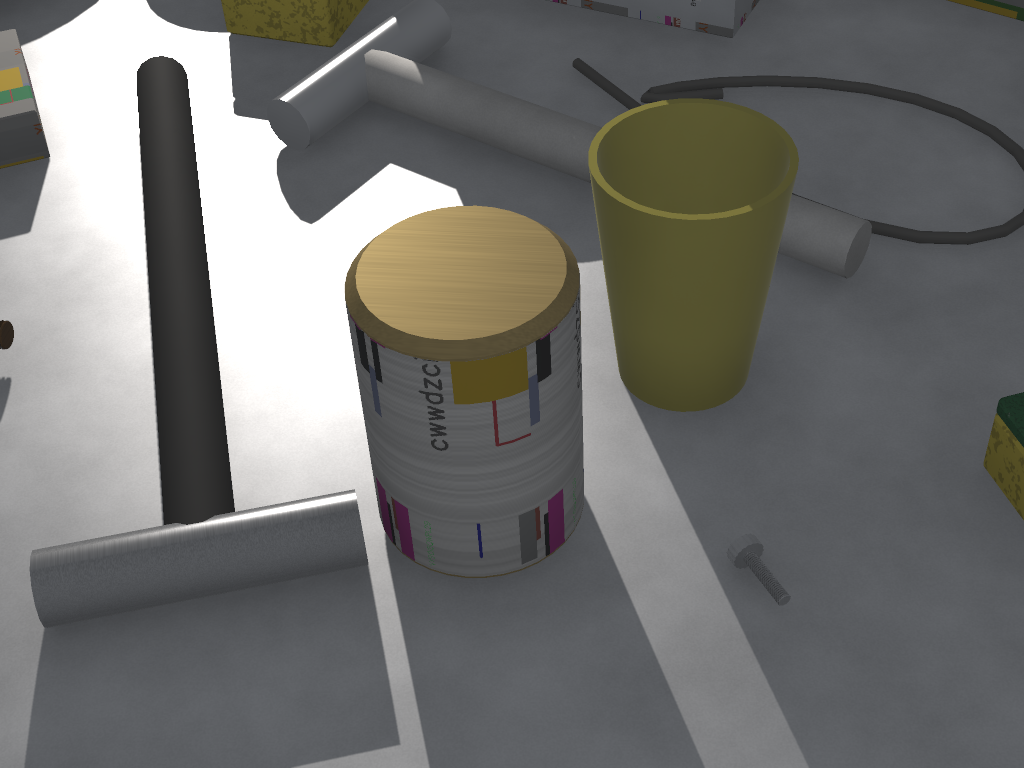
1. For this photo, is the hammer located at (188, 426) or the can located at (471, 387) closer to the camera?
(A) the hammer (B) the can
(B)
2. For this photo, is point (79, 725) or point (786, 240) closer to the camera?
(A) point (786, 240) (B) point (79, 725)
(B)
3. For this photo, is point (697, 382) or point (17, 19) closer to the camera?
(A) point (697, 382) (B) point (17, 19)
(A)
